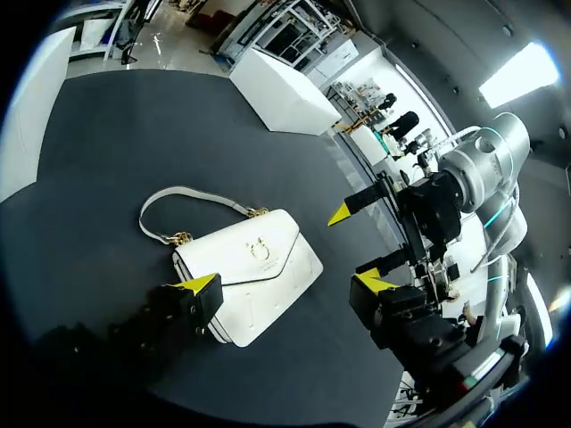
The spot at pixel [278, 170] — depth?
Maybe 46.4 cm.

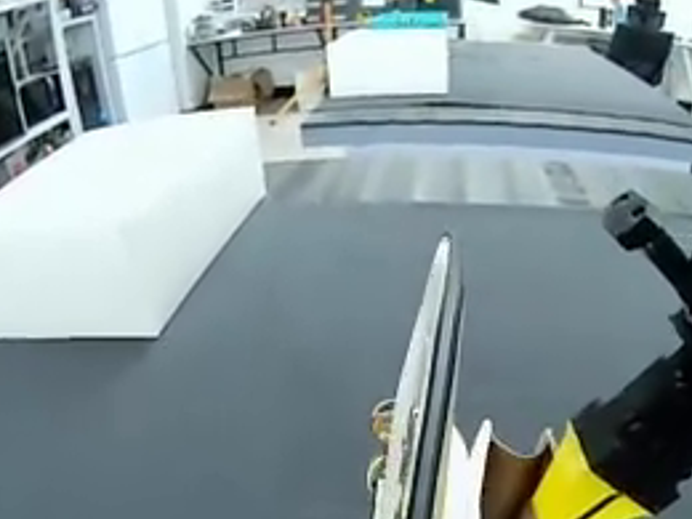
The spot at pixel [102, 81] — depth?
Maybe 435.4 cm.

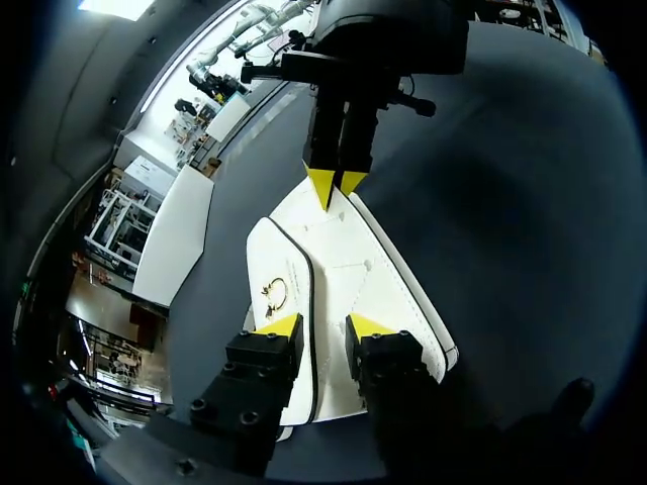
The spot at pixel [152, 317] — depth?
Maybe 338.5 cm.

